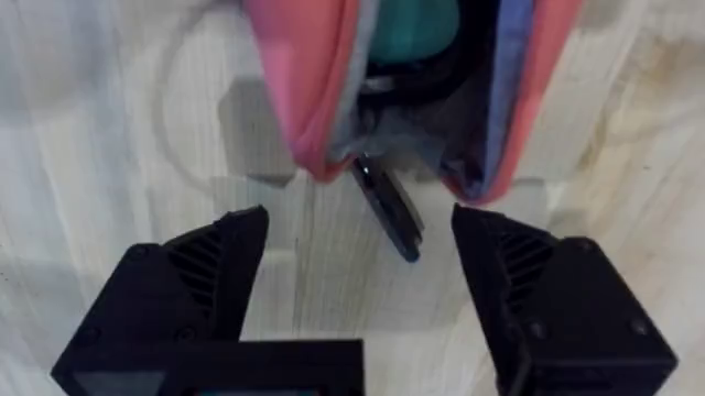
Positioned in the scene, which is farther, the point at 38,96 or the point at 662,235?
the point at 662,235

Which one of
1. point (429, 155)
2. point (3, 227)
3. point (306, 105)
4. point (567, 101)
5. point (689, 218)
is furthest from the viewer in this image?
point (3, 227)

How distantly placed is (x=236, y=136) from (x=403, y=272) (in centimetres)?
12.7

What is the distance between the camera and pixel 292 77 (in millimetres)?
106

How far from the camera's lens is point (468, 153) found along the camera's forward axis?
0.488 feet

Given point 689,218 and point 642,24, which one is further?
point 689,218

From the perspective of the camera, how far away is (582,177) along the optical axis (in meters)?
0.21

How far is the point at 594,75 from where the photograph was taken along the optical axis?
0.599ft

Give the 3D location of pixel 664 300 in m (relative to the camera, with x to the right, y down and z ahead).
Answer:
(0.189, 0.067, 0.248)

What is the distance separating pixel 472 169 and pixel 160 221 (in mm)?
182

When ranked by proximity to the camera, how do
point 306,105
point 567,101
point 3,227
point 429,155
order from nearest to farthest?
point 306,105 < point 429,155 < point 567,101 < point 3,227

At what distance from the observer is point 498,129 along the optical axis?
11.4cm

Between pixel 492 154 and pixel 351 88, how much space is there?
0.150 feet

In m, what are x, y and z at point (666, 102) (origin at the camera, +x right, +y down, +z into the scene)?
(0.144, -0.042, 0.187)

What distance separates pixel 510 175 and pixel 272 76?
7.6 cm

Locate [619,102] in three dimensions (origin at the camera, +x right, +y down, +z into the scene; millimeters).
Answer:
(123, -42, 188)

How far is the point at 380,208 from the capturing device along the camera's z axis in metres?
0.22

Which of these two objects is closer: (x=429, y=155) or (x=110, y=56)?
(x=429, y=155)

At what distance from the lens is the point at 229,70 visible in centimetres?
19.2

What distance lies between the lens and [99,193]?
9.15 inches

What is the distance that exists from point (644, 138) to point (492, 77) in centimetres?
13.6

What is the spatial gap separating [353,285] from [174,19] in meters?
0.18

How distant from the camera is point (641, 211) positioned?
217mm
